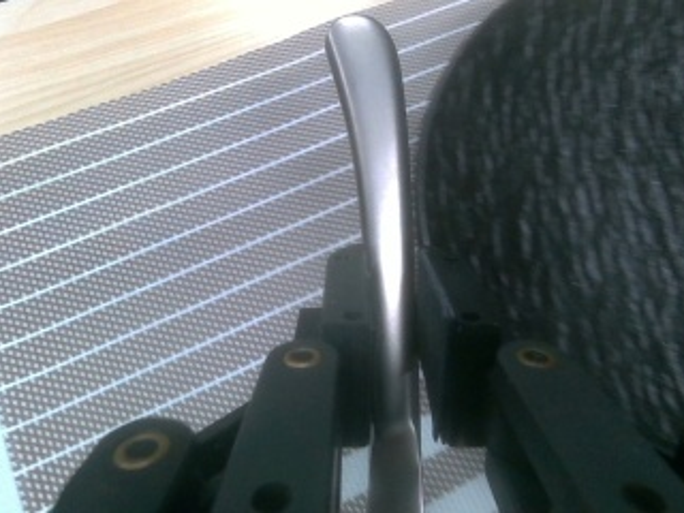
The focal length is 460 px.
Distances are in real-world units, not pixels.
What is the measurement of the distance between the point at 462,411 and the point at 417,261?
0.105ft

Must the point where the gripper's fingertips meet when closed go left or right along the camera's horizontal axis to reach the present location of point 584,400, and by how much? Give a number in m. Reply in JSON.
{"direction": "right", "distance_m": 0.021}

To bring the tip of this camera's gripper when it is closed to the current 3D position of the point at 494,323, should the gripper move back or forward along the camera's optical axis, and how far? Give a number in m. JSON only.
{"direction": "back", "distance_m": 0.038}

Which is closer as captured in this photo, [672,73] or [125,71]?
[672,73]

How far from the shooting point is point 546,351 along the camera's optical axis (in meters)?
0.073

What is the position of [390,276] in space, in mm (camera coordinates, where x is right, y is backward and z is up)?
(10, -93, -4)

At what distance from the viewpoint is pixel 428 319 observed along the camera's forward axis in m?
0.086

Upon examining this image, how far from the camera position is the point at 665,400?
13.7 cm

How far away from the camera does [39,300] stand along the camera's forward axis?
15.1 centimetres

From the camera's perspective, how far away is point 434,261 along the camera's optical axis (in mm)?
93

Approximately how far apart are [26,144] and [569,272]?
0.194m

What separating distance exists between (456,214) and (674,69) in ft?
0.360

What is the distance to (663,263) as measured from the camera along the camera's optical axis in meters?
0.152

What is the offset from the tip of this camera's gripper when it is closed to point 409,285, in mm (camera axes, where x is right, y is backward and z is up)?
(2, 19, 1)

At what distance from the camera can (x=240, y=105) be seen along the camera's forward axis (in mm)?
175

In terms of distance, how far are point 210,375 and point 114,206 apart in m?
0.069

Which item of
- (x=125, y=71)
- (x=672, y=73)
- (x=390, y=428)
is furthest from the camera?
(x=125, y=71)

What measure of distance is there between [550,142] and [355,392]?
12.5 cm

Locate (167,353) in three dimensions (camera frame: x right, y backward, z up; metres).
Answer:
(-0.055, -0.147, -0.031)

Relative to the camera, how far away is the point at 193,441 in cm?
6.0

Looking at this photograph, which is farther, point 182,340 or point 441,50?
point 441,50

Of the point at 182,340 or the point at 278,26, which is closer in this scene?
the point at 182,340

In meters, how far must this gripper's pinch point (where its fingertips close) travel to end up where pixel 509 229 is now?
0.059

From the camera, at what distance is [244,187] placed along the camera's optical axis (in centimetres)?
16.6

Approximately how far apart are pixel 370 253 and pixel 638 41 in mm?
154

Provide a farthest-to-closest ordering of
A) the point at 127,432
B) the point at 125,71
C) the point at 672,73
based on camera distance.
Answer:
the point at 125,71
the point at 672,73
the point at 127,432

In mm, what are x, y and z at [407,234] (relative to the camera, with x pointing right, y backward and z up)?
(13, -95, 5)
